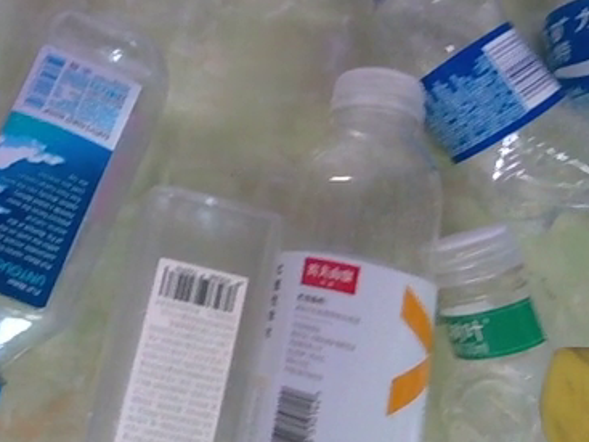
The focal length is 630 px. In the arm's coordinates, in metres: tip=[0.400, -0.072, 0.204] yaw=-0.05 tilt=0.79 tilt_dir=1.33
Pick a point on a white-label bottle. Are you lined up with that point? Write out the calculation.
White-label bottle: at (349, 352)
Where the gripper would land, going straight down: (157, 320)
Gap right in the picture ≈ 0.067 m
Gap up in the picture ≈ -0.011 m
Picture right, in the arm's axes = (cos(yaw), sin(yaw)) = (cos(-0.05), sin(-0.05)) = (0.999, -0.050)
Picture up, in the arm's axes = (-sin(yaw), cos(yaw)) = (0.050, 0.999)
Move = gap right · picture right + gap up · picture up = 0.067 · (0.999, -0.050) + (-0.011) · (0.050, 0.999) = (0.066, -0.014) m
Target = tip + move = (0.400, -0.072) + (0.066, -0.014) = (0.466, -0.086) m
Length of the move = √(0.066² + (-0.014)²) = 0.067 m
Lined up (within 0.02 m)? 0.067 ≥ 0.02, so no
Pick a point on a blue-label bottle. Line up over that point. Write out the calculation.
Blue-label bottle: at (45, 192)
Where the gripper would land, going straight down: (157, 320)
Gap right in the picture ≈ -0.041 m
Gap up in the picture ≈ 0.043 m
Picture right, in the arm's axes = (cos(yaw), sin(yaw)) = (cos(-0.05), sin(-0.05)) = (0.999, -0.050)
Picture up, in the arm's axes = (-sin(yaw), cos(yaw)) = (0.050, 0.999)
Move = gap right · picture right + gap up · picture up = -0.041 · (0.999, -0.050) + 0.043 · (0.050, 0.999) = (-0.039, 0.045) m
Target = tip + move = (0.400, -0.072) + (-0.039, 0.045) = (0.361, -0.027) m
Length of the move = √((-0.039)² + 0.045²) = 0.060 m
Lined up before the move (within 0.02 m)? 0.060 ≥ 0.02, so no
